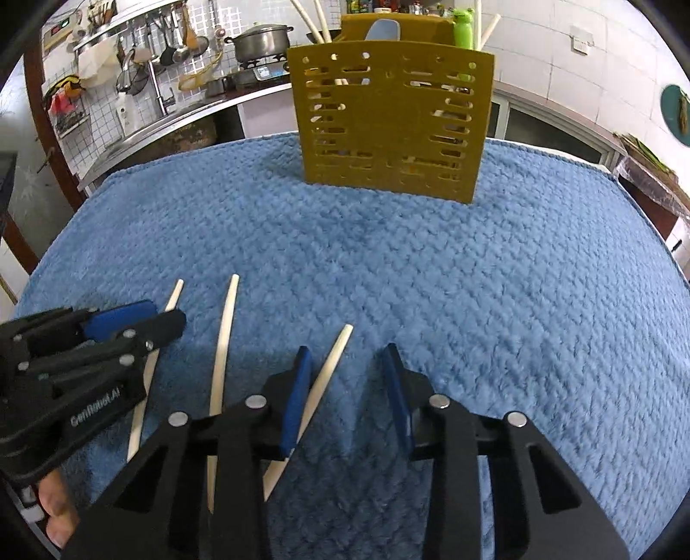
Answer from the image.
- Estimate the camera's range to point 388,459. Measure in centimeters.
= 9.4
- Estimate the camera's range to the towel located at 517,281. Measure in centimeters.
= 14.8
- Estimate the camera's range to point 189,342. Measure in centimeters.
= 13.6
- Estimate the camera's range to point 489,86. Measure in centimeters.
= 12.6
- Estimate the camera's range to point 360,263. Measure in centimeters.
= 16.6
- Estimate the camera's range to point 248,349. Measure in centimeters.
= 13.3
